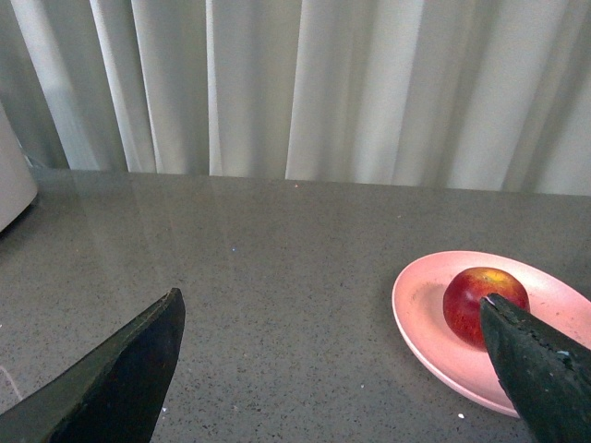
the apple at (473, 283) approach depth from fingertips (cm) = 20.9
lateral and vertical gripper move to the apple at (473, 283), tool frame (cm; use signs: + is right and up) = (16.8, -16.1)
